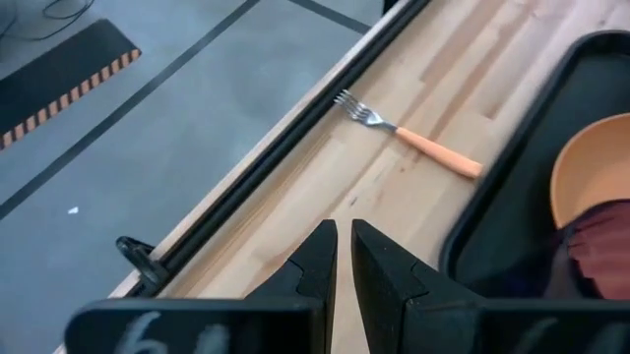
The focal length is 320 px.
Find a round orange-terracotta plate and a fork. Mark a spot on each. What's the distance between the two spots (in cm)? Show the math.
Round orange-terracotta plate: at (592, 168), depth ≈ 35.6 cm
Fork: at (454, 160), depth ≈ 38.1 cm
Difference in the image plane ≈ 14.7 cm
Depth difference = 38.1 − 35.6 = 2.5 cm
Straight-line distance = √(difference in the image plane² + depth difference²) = √(14.7² + 2.5²) = 14.9 cm
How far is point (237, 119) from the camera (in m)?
1.527
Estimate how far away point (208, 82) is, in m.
1.653
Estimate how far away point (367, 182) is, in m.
0.391
